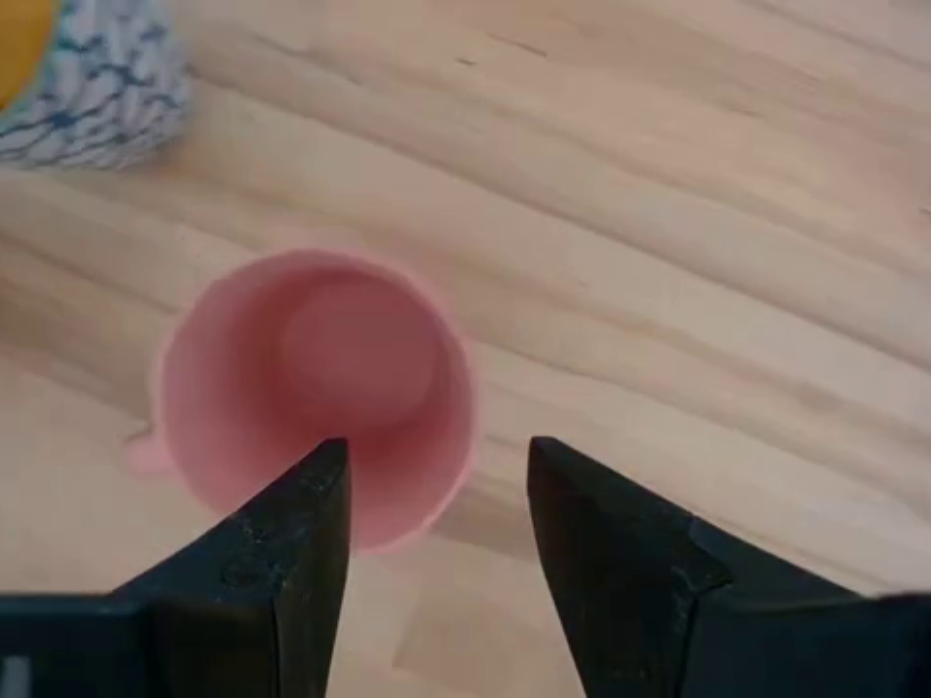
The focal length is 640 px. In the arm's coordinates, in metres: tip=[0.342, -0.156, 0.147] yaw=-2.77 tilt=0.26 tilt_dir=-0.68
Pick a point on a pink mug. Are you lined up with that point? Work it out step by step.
Pink mug: at (317, 355)
Spot straight below the gripper: (464, 355)
Gap right in the picture ≈ -0.062 m
Gap up in the picture ≈ -0.002 m
Picture right, in the arm's axes = (cos(yaw), sin(yaw)) = (cos(-2.77), sin(-2.77)) = (-0.932, -0.363)
Picture up, in the arm's axes = (-sin(yaw), cos(yaw)) = (0.363, -0.932)
Move = gap right × picture right + gap up × picture up = -0.062 × (-0.932, -0.363) + (-0.002) × (0.363, -0.932) = (0.057, 0.024) m
New position = tip + move = (0.342, -0.156) + (0.057, 0.024) = (0.399, -0.132) m
Length of the move = √(0.057² + 0.024²) = 0.062 m
Lined up (within 0.02 m)? 0.062 ≥ 0.02, so no
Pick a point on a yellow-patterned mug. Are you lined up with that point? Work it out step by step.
Yellow-patterned mug: at (32, 84)
Spot straight below the gripper: (464, 355)
Gap right in the picture ≈ -0.108 m
Gap up in the picture ≈ 0.081 m
Picture right, in the arm's axes = (cos(yaw), sin(yaw)) = (cos(-2.77), sin(-2.77)) = (-0.932, -0.363)
Picture up, in the arm's axes = (-sin(yaw), cos(yaw)) = (0.363, -0.932)
Move = gap right × picture right + gap up × picture up = -0.108 × (-0.932, -0.363) + 0.081 × (0.363, -0.932) = (0.130, -0.036) m
New position = tip + move = (0.342, -0.156) + (0.130, -0.036) = (0.472, -0.192) m
Length of the move = √(0.130² + (-0.036)²) = 0.135 m
Lined up (within 0.02 m)? 0.135 ≥ 0.02, so no
